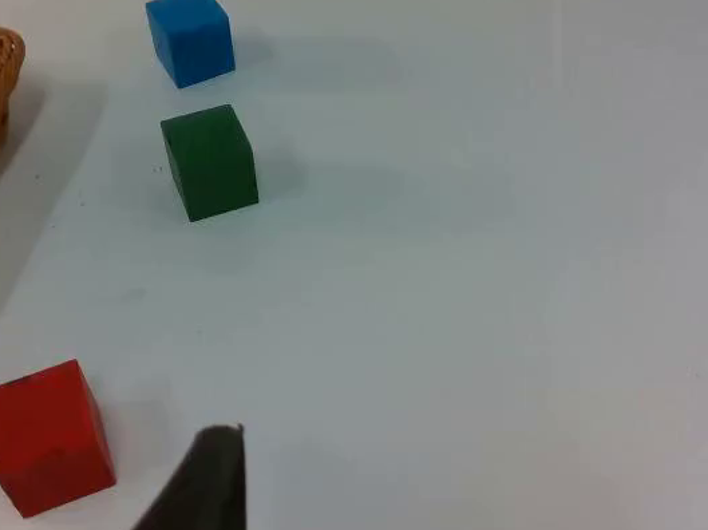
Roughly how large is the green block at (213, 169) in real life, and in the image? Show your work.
Physical size ≈ 6.8 cm
Edge pixels: (198, 111), (225, 212)
Size in pixels = √((225 − 198)² + (212 − 111)²) = 105 px
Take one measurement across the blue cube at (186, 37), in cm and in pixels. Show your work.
Physical size ≈ 6.1 cm
Edge pixels: (156, 47), (229, 25)
Size in pixels = √((229 − 156)² + (47 − 25)²) = 76 px
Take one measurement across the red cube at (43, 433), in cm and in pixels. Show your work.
Physical size ≈ 6.5 cm
Edge pixels: (24, 377), (66, 500)
Size in pixels = √((66 − 24)² + (500 − 377)²) = 130 px
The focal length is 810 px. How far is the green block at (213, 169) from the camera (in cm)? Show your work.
Depth = focal length × physical size / size in pixels = 810 × 6.8 / 105 = 52.5 cm
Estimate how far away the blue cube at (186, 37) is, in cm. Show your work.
Depth = focal length × physical size / size in pixels = 810 × 6.1 / 76 = 65.0 cm
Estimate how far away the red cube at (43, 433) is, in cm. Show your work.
Depth = focal length × physical size / size in pixels = 810 × 6.5 / 130 = 40.5 cm
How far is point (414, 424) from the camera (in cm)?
43.2
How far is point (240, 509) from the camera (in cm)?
10.2
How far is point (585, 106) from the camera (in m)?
0.586
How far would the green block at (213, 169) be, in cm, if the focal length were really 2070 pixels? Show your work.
Depth = focal length × physical size / size in pixels = 2070 × 6.8 / 105 = 134.1 cm
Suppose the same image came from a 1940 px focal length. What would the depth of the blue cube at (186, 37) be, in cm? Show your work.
Depth = focal length × physical size / size in pixels = 1940 × 6.1 / 76 = 155.7 cm
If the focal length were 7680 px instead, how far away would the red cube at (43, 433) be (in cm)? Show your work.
Depth = focal length × physical size / size in pixels = 7680 × 6.5 / 130 = 384.0 cm
